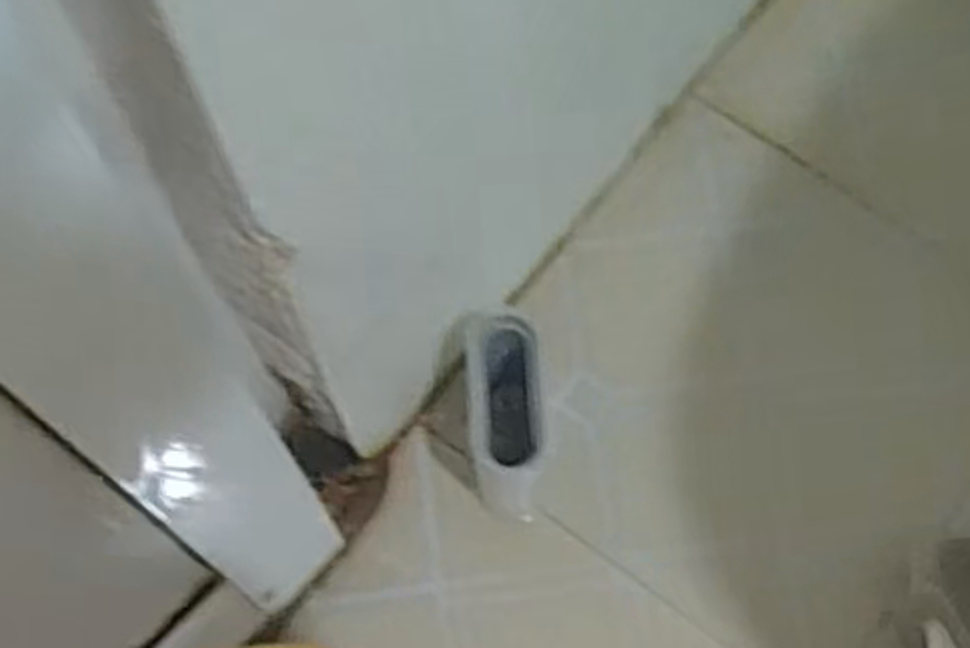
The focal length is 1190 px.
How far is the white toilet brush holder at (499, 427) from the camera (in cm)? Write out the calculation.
Endpoints: (502, 313), (511, 517)
Real size ≈ 11.7 cm
Size in the image = √((511 − 502)² + (517 − 313)²) = 204 px
Distance = focal length × real size ÷ size in the image = 1190 × 11.7 ÷ 204 = 68.2 cm
